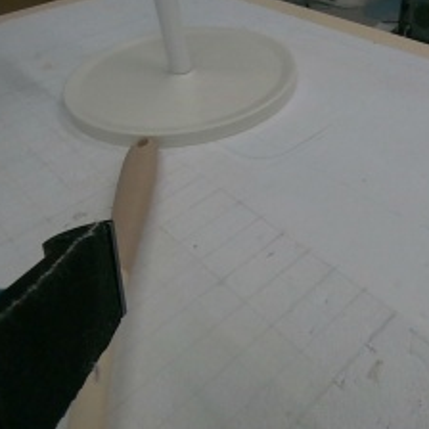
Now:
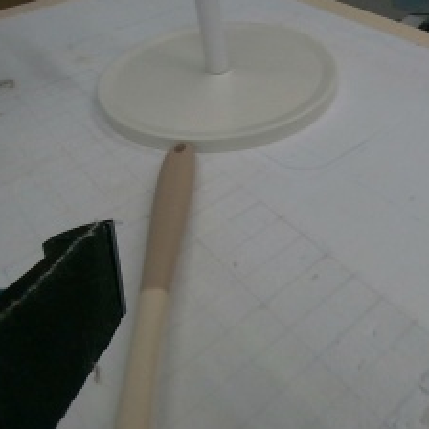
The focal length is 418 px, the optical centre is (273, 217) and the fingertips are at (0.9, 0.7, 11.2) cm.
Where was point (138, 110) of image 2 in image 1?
[103, 110]
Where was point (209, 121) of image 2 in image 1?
[171, 118]
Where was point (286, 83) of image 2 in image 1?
[246, 80]
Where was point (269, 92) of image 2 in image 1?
[229, 89]
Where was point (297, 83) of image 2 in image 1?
[257, 80]
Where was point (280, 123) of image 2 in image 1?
[239, 117]
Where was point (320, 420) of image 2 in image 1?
[273, 381]
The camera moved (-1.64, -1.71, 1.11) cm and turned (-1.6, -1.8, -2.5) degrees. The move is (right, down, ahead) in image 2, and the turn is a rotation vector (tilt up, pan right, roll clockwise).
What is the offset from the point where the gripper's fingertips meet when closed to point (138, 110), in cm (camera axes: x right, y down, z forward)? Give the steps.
In image 1: (103, 110)
Lens distortion: small
Without the rotation = (103, 110) rotated by (1.6, 1.8, 2.5) degrees = (122, 92)
Parallax in y = 92 - 110 = -18 px
Pixels from centre = 92 - 217 = -125 px
Depth = (focal length * move down - pixels from centre * move ahead) / parallax = (418 * (-1.71) - (-125) * 1.11) / (-18) = (-714.78 - (-138.75)) / (-18) = -576.03 / (-18) = 32.0 cm
Right of the camera = (x - centre x) * depth / focal length = (138 - 273) * 32.0 / 418 = -10.3 cm
Down from the camera = (y - centre y) * depth / focal length = (110 - 217) * 32.0 / 418 = -8.2 cm
From the fingertips = (right, down, depth) - fingertips = (-10.3, -8.2, 32.0) - (0.9, 0.7, 11.2) = (-11.2, -8.9, 20.8) cm
Between the fingers? no
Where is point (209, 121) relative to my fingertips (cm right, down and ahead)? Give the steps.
In image 1: (171, 118)
Lens distortion: small
Without the rotation = (171, 118) rotated by (1.6, 1.8, 2.5) degrees = (189, 102)
Parallax in x = 189 - 209 = -20 px
Pixels from centre = 189 - 273 = -84 px
Depth = (focal length * move right - pixels from centre * move ahead) / parallax = (418 * (-1.64) - (-84) * 1.11) / (-20) = (-685.52 - (-93.24)) / (-20) = -592.28 / (-20) = 29.6 cm
Right of the camera = (x - centre x) * depth / focal length = (209 - 273) * 29.6 / 418 = -4.5 cm
Down from the camera = (y - centre y) * depth / focal length = (121 - 217) * 29.6 / 418 = -6.8 cm
From the fingertips = (right, down, depth) - fingertips = (-4.5, -6.8, 29.6) - (0.9, 0.7, 11.2) = (-5.4, -7.5, 18.4) cm
Between the fingers? no
